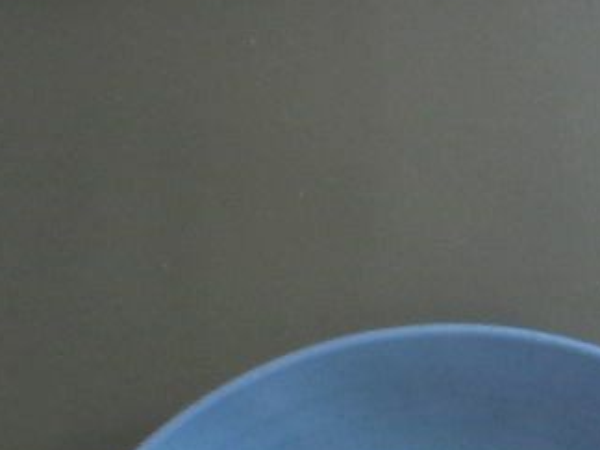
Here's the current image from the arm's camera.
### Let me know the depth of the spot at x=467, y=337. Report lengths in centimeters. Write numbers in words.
Twenty-one centimetres.

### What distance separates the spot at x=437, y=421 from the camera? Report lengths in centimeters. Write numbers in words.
Twenty-two centimetres.

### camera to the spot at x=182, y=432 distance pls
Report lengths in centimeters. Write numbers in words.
Twenty-one centimetres.

